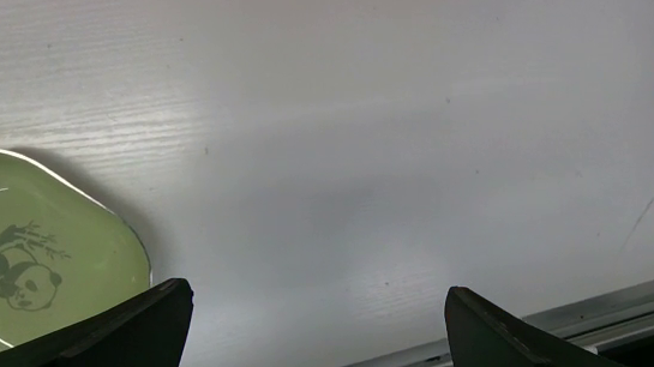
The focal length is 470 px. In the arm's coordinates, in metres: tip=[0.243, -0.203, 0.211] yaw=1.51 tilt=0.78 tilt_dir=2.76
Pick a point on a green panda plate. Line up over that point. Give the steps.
Green panda plate: pixel (42, 258)
Spot straight below the gripper: (247, 221)
Gap right in the picture ≈ -0.133 m
Gap up in the picture ≈ -0.020 m
Picture right, in the arm's axes = (cos(yaw), sin(yaw)) = (cos(1.51), sin(1.51)) = (0.061, 0.998)
Picture up, in the arm's axes = (-sin(yaw), cos(yaw)) = (-0.998, 0.061)
Move = gap right × picture right + gap up × picture up = -0.133 × (0.061, 0.998) + (-0.020) × (-0.998, 0.061) = (0.012, -0.134) m
New position = tip + move = (0.243, -0.203) + (0.012, -0.134) = (0.255, -0.337) m
Length of the move = √(0.012² + (-0.134)²) = 0.135 m
Already lined up (within 0.02 m)? 0.135 ≥ 0.02, so no
